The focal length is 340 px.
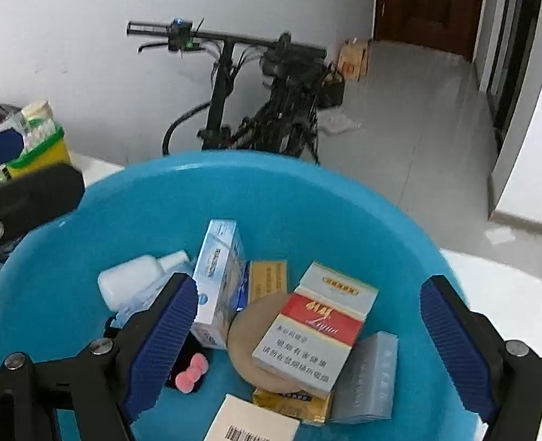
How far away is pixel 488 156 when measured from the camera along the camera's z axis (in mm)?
1693

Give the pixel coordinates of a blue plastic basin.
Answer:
(422, 276)

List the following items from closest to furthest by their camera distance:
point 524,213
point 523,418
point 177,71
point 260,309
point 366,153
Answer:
point 523,418, point 260,309, point 177,71, point 524,213, point 366,153

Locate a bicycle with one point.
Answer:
[291, 64]

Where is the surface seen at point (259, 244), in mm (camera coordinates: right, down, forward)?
(-11, 22, 315)

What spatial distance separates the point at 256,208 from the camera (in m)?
0.306

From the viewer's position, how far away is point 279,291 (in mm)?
287

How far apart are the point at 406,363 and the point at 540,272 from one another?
138.5 centimetres

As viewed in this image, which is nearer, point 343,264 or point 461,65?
point 343,264

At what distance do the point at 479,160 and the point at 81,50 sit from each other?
199.2 cm

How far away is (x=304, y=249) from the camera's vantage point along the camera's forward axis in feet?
0.967

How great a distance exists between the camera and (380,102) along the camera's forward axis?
2.190 meters

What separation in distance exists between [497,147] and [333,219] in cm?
209.0

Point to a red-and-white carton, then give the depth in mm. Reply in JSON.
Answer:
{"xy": [316, 328], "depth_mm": 215}

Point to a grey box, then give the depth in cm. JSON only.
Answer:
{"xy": [368, 377], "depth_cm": 20.3}

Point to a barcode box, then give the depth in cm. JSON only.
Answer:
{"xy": [248, 440], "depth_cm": 17.7}

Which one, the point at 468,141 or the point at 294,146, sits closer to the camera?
the point at 294,146

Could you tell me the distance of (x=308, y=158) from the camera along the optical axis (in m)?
1.649

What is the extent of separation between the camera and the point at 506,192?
120.9 cm

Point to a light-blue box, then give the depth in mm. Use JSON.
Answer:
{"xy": [217, 279], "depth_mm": 232}

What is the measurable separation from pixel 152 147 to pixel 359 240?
39.46 inches

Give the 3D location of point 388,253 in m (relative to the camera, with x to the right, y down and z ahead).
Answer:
(0.086, 0.025, 0.235)

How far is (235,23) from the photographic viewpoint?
1248 mm
